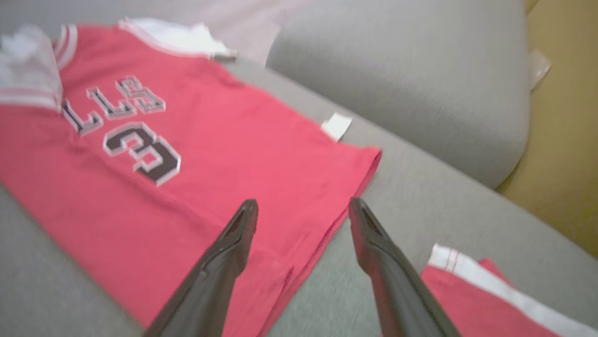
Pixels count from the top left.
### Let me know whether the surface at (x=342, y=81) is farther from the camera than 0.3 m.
yes

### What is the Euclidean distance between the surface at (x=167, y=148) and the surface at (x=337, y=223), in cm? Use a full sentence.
The surface at (x=167, y=148) and the surface at (x=337, y=223) are 17.4 cm apart.

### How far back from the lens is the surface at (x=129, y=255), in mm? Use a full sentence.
The surface at (x=129, y=255) is at a depth of 164 mm.

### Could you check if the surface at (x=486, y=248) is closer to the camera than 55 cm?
yes

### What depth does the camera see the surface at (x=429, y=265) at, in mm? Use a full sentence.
In camera coordinates, the surface at (x=429, y=265) has a depth of 171 mm.

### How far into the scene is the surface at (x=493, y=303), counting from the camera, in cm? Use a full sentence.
From where the picture was taken, the surface at (x=493, y=303) is about 14.8 cm away.

